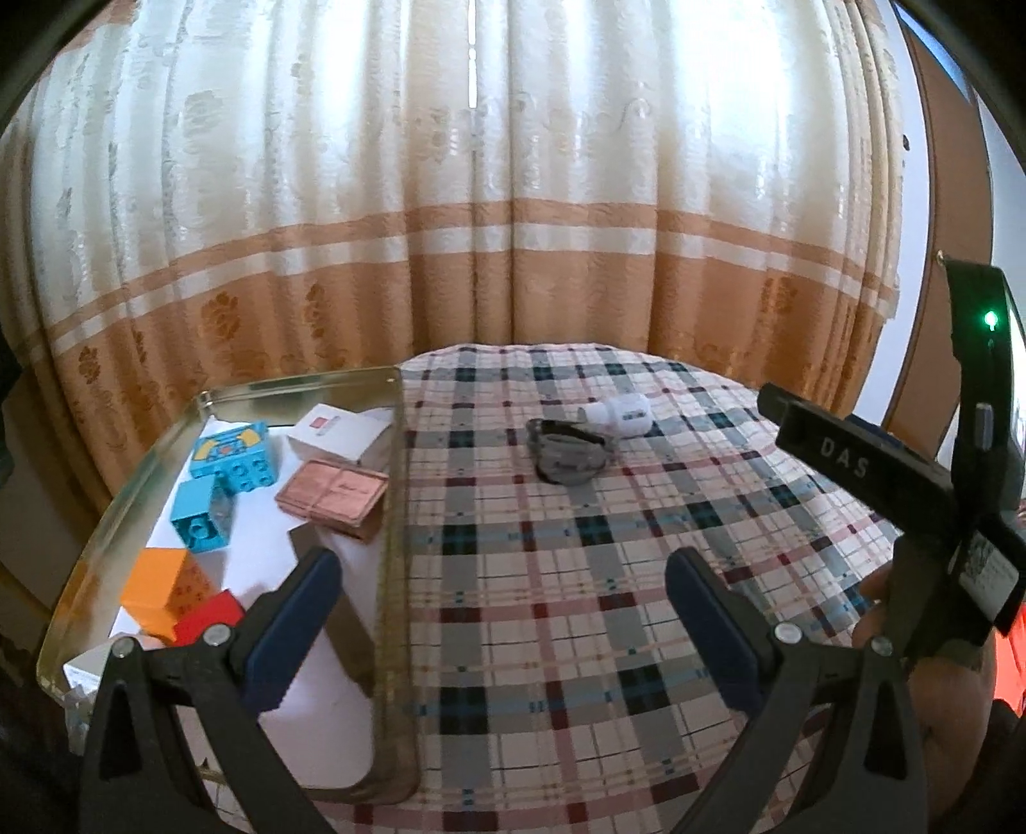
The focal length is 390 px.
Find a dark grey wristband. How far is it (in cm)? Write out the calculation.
Pixel: (571, 456)
Endpoints: (563, 485), (570, 422)
Apparent span = √((570 - 563)² + (485 - 422)²) = 63 px
Actual span ≈ 4.4 cm
Distance = focal length · actual span / apparent span = 390 · 4.4 / 63 = 27.2 cm
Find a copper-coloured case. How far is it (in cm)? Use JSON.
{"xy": [334, 498], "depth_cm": 21.2}
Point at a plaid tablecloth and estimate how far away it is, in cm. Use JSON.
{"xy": [578, 642], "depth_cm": 17.3}
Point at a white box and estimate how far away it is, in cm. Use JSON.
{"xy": [340, 437], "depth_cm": 24.9}
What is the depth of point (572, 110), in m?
0.35
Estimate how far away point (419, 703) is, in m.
0.14
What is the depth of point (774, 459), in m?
0.28
